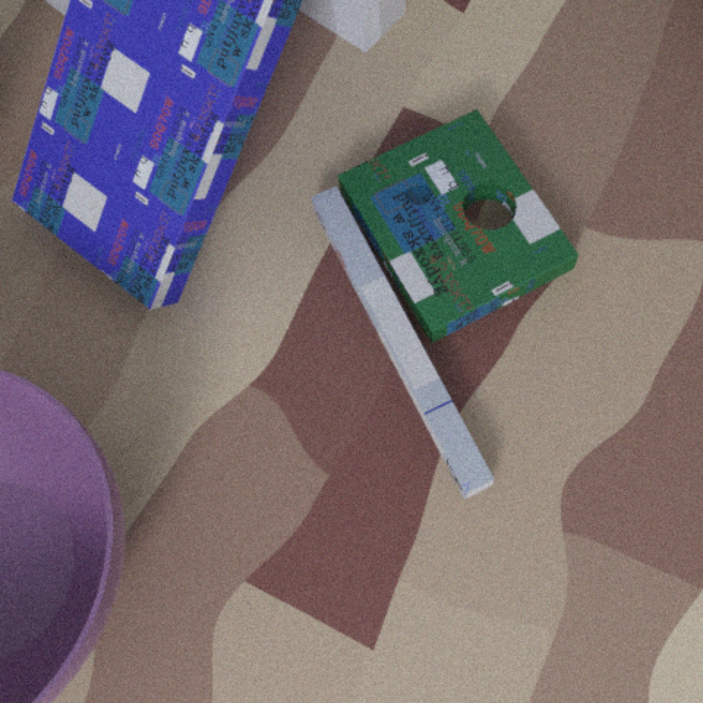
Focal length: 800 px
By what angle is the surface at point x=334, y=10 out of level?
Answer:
~90 deg.
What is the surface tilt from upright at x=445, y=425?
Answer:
~90 deg.
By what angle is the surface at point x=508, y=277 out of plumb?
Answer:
~90 deg.
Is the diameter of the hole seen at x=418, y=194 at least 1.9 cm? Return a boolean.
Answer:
False
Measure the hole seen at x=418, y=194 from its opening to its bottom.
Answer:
~0.3 cm.
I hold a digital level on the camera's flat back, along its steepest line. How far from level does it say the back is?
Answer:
~21 deg.
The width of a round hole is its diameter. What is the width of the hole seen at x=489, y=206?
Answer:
~2.2 cm.
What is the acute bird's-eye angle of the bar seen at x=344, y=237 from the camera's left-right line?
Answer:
~65 deg.
